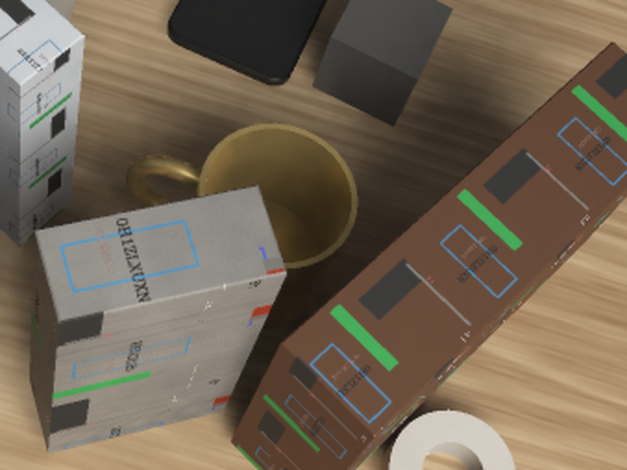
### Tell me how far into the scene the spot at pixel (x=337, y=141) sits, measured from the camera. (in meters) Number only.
0.779

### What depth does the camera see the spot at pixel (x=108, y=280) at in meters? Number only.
0.522

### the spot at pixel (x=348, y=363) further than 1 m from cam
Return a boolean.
false

